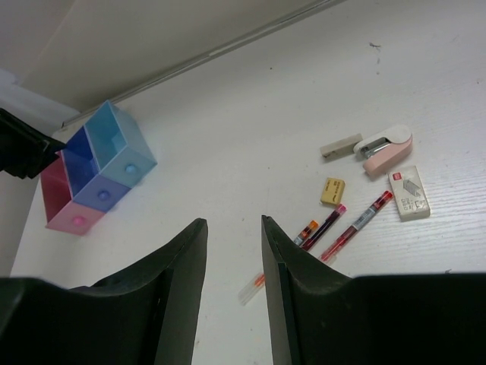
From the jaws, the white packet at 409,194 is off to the right as seen in the photo.
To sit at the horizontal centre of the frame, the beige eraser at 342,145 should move left.
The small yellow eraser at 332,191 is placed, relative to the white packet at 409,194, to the left in this shot.
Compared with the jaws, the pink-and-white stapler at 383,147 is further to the right in the image.
